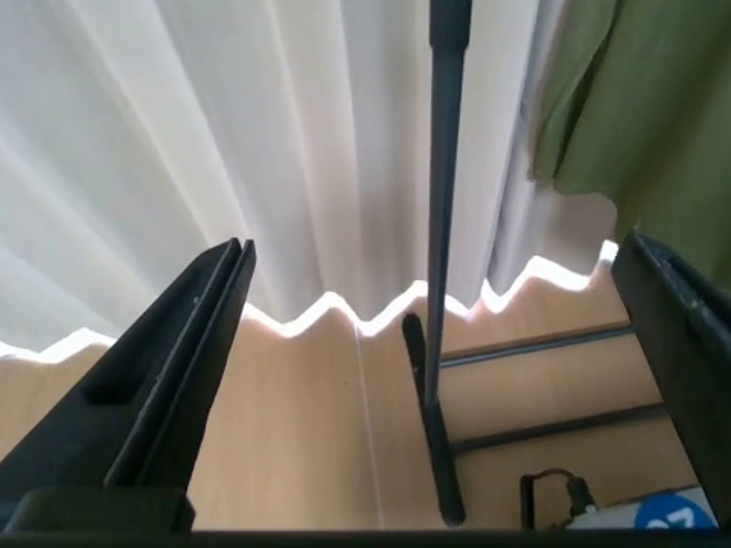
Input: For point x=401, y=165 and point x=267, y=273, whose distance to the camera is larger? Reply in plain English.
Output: Between point x=267, y=273 and point x=401, y=165, the one that lies farther from the camera is point x=267, y=273.
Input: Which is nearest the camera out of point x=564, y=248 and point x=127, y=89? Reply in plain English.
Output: Of point x=564, y=248 and point x=127, y=89, the camera is closer to point x=127, y=89.
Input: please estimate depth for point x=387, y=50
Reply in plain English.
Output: The camera sees point x=387, y=50 at a depth of 55.7 cm.
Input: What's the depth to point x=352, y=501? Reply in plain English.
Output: By my estimate, point x=352, y=501 is 86.1 cm from the camera.
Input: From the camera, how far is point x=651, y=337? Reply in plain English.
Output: The distance from the camera to point x=651, y=337 comes out to 13.7 cm.
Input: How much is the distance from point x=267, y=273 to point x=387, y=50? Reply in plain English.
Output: The distance from point x=267, y=273 to point x=387, y=50 is 45.4 cm.
